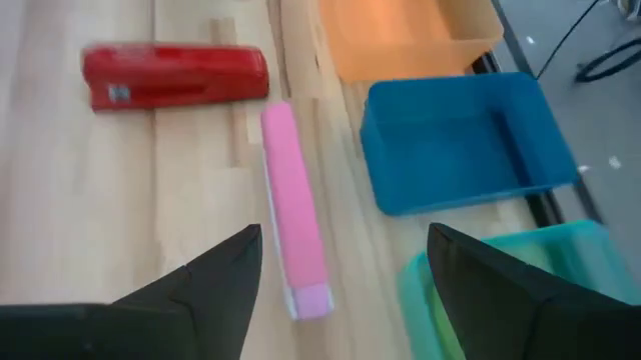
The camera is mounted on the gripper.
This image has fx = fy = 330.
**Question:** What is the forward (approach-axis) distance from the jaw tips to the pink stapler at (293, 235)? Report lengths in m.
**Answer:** 0.130m

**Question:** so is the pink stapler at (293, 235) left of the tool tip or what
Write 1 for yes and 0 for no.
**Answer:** 1

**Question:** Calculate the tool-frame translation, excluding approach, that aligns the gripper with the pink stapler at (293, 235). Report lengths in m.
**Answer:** left 0.030m, down 0.074m

